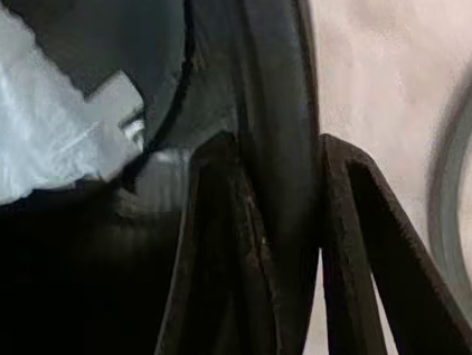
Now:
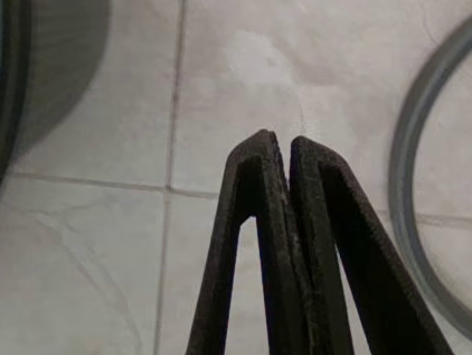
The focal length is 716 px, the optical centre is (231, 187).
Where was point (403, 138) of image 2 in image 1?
[462, 110]
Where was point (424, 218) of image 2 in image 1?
[466, 209]
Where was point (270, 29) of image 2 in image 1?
out of view
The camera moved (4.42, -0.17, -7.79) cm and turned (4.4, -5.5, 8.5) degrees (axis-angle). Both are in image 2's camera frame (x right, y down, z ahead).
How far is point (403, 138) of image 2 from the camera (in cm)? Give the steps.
Same point in image 1: (462, 110)
Lens distortion: small
Without the rotation = (462, 110) rotated by (-4.4, 5.5, -8.5) degrees = (528, 124)
Parallax in x = 528 - 403 = 125 px
Pixels from centre = 528 - 231 = 297 px
Depth = (focal length * move right - pixels from centre * move ahead) / parallax = (716 * 4.42 - 297 * (-7.79)) / 125 = (3164.72 - (-2313.63)) / 125 = 5478.35 / 125 = 43.8 cm
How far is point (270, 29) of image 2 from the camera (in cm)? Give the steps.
Same point in image 1: out of view, so can't triangulate
Estimated depth ≈ 42.8 cm
